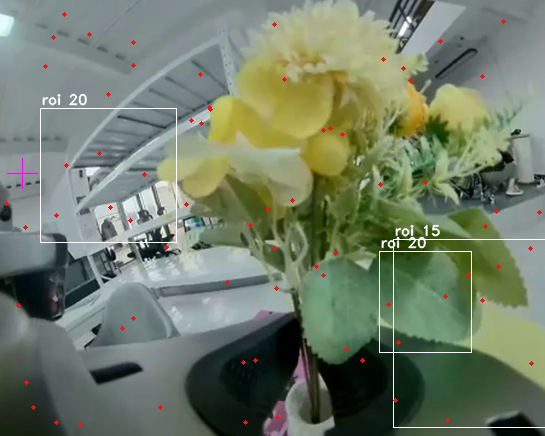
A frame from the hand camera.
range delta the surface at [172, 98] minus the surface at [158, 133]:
-43 centimetres
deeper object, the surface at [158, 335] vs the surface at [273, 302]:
the surface at [273, 302]
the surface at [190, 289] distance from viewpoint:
208 centimetres
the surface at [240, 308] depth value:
142 centimetres
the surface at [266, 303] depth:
136 centimetres
